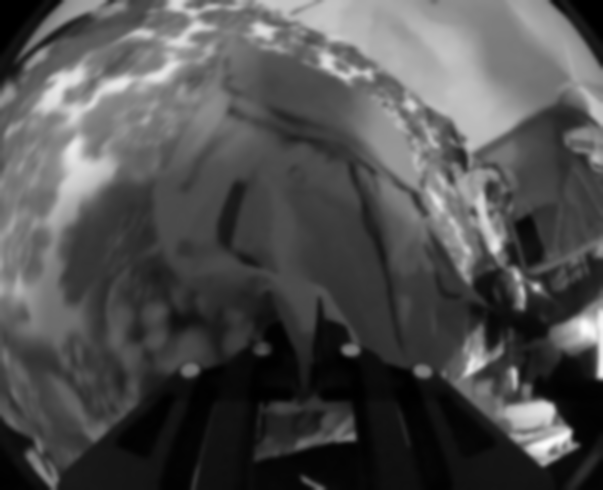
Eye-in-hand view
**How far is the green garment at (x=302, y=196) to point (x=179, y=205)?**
Approx. 0.170 metres

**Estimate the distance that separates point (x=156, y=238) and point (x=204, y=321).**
Approx. 0.094 metres

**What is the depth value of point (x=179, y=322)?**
Approx. 0.179 metres

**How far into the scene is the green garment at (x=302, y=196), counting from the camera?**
Approx. 0.324 metres

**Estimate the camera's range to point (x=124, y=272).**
Approx. 0.166 metres

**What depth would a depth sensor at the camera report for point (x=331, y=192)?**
Approx. 0.368 metres

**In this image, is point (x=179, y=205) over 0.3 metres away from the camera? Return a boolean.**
False

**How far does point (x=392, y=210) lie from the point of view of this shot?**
Approx. 0.457 metres

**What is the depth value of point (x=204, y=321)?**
Approx. 0.192 metres

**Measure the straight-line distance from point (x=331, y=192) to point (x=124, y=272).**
Approx. 0.312 metres

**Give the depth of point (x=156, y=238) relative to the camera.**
Approx. 0.196 metres

